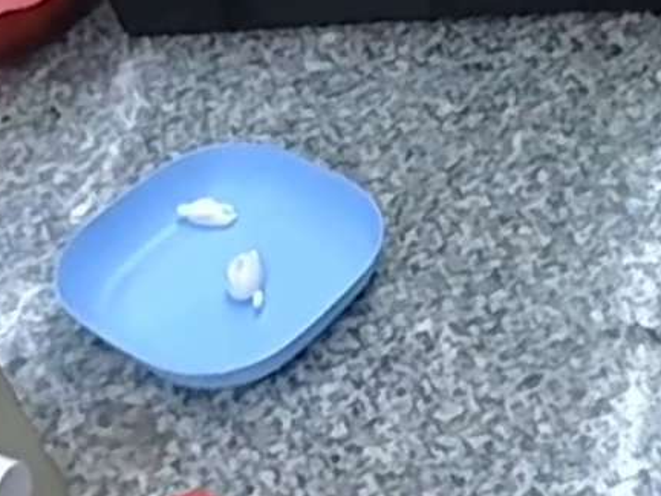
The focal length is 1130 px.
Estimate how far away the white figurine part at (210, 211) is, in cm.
57.2
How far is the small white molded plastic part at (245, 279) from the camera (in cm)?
53.2
